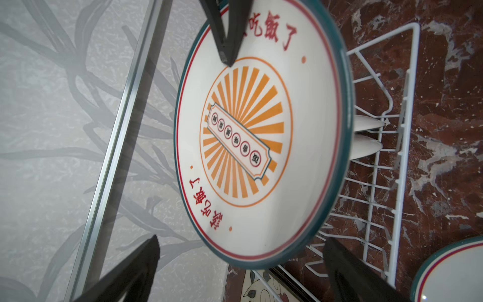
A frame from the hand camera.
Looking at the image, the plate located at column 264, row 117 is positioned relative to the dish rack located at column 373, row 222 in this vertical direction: up.
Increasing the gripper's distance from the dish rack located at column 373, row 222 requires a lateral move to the left.
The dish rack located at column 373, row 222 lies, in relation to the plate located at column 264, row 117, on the right side of it in the image.
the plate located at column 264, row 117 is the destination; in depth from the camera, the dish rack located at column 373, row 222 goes closer
